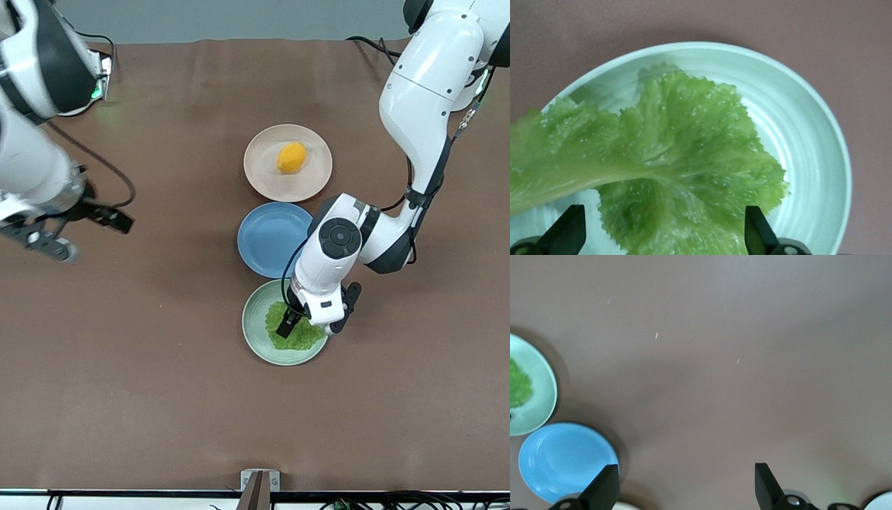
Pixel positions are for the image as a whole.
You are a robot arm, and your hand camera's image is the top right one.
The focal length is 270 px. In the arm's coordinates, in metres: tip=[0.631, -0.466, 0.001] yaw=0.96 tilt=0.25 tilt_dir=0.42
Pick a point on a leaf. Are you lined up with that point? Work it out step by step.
Leaf: at (666, 164)
Going straight down, the gripper lands at: (665, 221)
Error right in the picture ≈ 0.000 m
Error up in the picture ≈ 0.042 m
Picture right, in the arm's axes = (cos(yaw), sin(yaw)) = (cos(0.96), sin(0.96)) = (0.574, 0.819)
Picture up, in the arm's axes = (-sin(yaw), cos(yaw)) = (-0.819, 0.574)
Move = error right · picture right + error up · picture up = 0.000 · (0.574, 0.819) + 0.042 · (-0.819, 0.574) = (-0.034, 0.024) m
Goal = tip + move = (0.631, -0.466) + (-0.034, 0.024) = (0.597, -0.442) m
Length of the move = √((-0.034)² + 0.024²) = 0.042 m
Lined up (within 0.02 m)? 0.042 ≥ 0.02, so no
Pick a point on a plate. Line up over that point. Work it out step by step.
Plate: at (812, 136)
Going straight down, the gripper lands at: (665, 221)
Error right in the picture ≈ 0.089 m
Error up in the picture ≈ 0.049 m
Picture right, in the arm's axes = (cos(yaw), sin(yaw)) = (cos(0.96), sin(0.96)) = (0.574, 0.819)
Picture up, in the arm's axes = (-sin(yaw), cos(yaw)) = (-0.819, 0.574)
Move = error right · picture right + error up · picture up = 0.089 · (0.574, 0.819) + 0.049 · (-0.819, 0.574) = (0.011, 0.101) m
Goal = tip + move = (0.631, -0.466) + (0.011, 0.101) = (0.642, -0.365) m
Length of the move = √(0.011² + 0.101²) = 0.102 m
Already lined up (within 0.02 m)? 0.102 ≥ 0.02, so no
